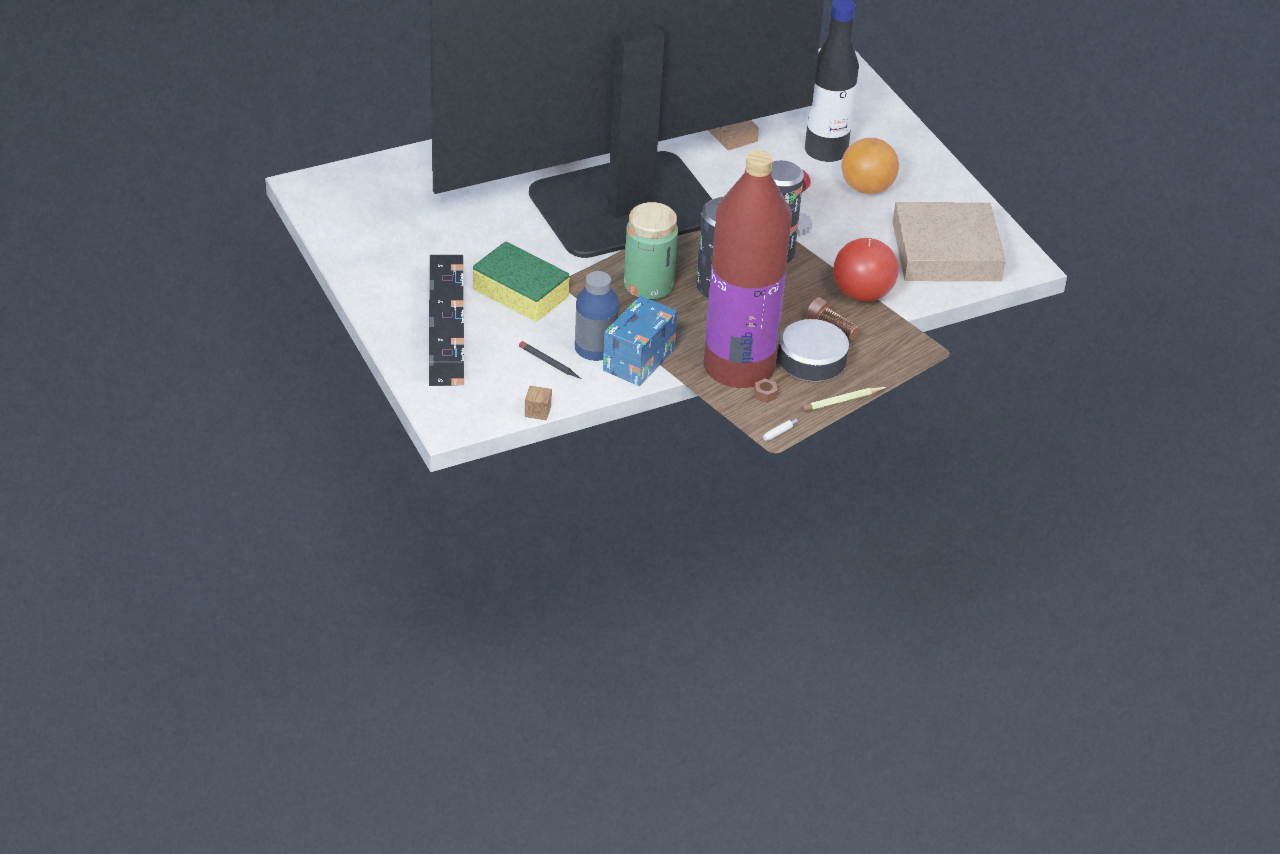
(1) Find the depth of the box @ 639,340.
Solution: approximately 9.5 ft
(2) Please tell me the depth of point 766,318 as seen from the camera.
Solution: approximately 9.4 ft
(3) Which has the larger distance to the camera, point 84,390 or point 864,286?
Solution: point 84,390
(4) From the camera's point of view, is point 689,402 more than 5 ft away? Answer yes or no.
Solution: yes
